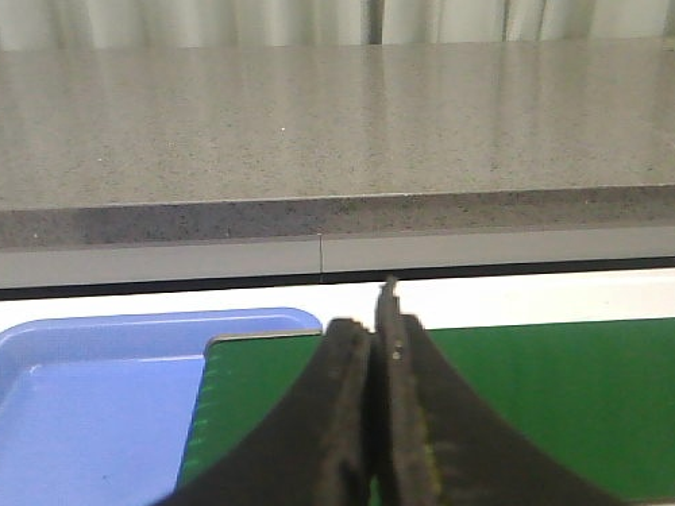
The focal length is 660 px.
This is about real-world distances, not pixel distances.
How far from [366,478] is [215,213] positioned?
52.7cm

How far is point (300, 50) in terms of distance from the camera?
1.150 meters

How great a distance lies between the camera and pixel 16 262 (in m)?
0.633

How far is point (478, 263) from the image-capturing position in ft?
2.142

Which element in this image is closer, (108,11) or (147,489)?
(147,489)

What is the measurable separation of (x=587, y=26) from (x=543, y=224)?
2.520ft

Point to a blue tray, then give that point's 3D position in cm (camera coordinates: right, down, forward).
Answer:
[62,425], at (-19.5, 12.2, 49.6)

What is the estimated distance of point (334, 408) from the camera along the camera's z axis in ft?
0.285

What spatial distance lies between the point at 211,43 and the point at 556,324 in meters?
0.915

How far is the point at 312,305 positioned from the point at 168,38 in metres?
0.757

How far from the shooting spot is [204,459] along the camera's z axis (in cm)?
37.8

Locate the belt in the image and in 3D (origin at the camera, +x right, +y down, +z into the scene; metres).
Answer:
(547,400), at (0.126, 0.088, 0.400)

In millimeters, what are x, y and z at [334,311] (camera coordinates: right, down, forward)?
(-3, 53, 608)

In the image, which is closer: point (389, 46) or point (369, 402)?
point (369, 402)

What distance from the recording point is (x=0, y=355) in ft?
1.736

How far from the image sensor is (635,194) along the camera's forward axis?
1.993ft

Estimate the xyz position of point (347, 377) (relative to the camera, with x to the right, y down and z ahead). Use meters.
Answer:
(0.001, 0.018, 0.095)

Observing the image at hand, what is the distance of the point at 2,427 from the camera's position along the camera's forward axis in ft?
1.629
